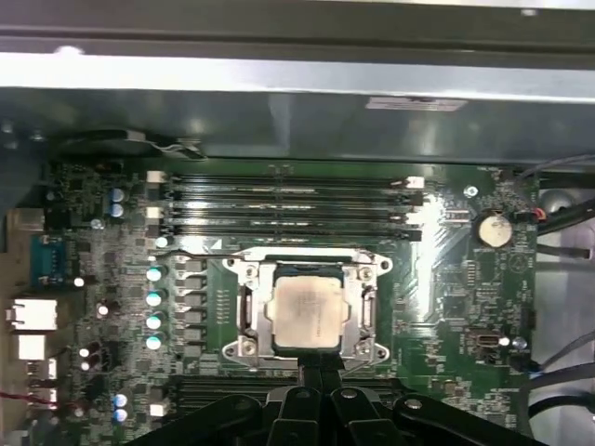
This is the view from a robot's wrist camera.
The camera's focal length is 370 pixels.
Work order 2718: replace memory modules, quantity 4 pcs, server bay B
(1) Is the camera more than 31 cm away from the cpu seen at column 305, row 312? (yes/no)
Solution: no
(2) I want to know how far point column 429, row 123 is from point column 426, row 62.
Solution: around 6.8 cm
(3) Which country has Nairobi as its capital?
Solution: Kenya
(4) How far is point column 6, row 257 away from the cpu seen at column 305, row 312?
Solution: around 16.8 cm
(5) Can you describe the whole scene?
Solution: A green computer motherboard sits inside a metal case, seen from above. A processor is held in a metal frame near the middle, with long memory slots above and below it. A black gripper reaches in from the bottom edge, and dark cables run along the right side.
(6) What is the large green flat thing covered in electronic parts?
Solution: A computer motherboard
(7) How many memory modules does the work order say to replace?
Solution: 4 pcs
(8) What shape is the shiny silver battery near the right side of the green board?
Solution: Round, like a coin
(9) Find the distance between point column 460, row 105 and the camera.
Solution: around 11.7 cm
